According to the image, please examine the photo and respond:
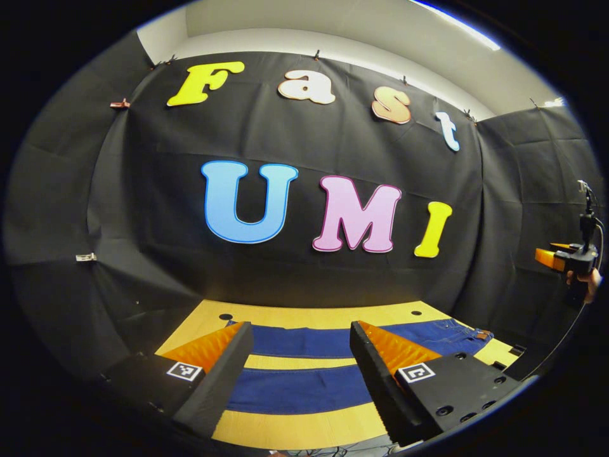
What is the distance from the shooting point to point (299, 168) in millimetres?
713

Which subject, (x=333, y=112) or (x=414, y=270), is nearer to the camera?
(x=333, y=112)

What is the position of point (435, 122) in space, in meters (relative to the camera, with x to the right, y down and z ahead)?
(0.678, -0.634, 0.767)

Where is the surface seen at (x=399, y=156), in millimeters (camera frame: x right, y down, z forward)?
(401, -351, 761)

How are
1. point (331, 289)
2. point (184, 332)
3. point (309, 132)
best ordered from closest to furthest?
1. point (184, 332)
2. point (309, 132)
3. point (331, 289)

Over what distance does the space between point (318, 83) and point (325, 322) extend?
1140 mm

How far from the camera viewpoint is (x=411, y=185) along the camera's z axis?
780 millimetres

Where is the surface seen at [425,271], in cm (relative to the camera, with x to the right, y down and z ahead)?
(60.4, 24.4, 88.0)

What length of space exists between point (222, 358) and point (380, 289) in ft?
3.009

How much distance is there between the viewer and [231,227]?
699 millimetres

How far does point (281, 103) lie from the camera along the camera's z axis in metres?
0.669

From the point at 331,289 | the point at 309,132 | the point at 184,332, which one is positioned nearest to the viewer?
the point at 184,332

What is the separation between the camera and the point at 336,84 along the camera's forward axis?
69.1 cm

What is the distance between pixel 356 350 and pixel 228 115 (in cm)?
86.3

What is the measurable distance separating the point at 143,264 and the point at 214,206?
43.6 cm

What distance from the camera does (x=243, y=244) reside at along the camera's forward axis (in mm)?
722

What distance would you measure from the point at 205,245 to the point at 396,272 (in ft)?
2.686

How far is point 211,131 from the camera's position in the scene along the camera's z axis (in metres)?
0.644

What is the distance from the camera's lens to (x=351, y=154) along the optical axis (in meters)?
0.732

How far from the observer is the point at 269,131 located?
67.8 centimetres

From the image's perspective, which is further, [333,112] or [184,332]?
[333,112]

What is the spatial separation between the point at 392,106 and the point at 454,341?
1.165 meters

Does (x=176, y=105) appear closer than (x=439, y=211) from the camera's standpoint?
Yes
